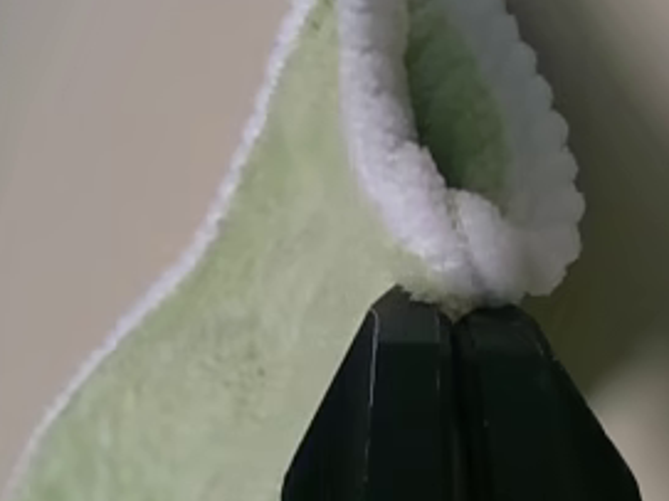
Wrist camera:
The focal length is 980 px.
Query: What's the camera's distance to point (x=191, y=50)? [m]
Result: 0.346 metres, roughly.
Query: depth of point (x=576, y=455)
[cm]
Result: Close to 9.0 centimetres.
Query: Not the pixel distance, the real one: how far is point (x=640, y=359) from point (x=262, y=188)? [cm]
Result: 8.7 centimetres or so.
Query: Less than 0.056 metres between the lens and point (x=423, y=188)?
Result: No.
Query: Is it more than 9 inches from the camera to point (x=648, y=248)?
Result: No.
